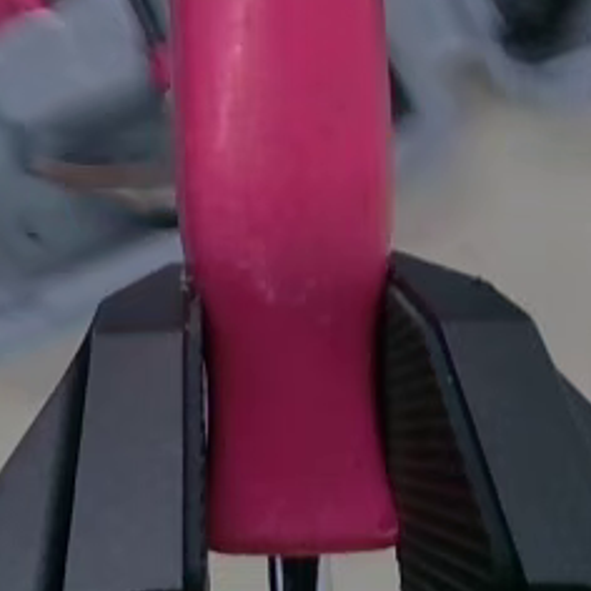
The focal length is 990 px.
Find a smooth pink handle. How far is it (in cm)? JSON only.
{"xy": [281, 81], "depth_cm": 9.1}
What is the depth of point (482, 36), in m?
0.19
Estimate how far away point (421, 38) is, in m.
0.19
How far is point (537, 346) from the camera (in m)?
0.07
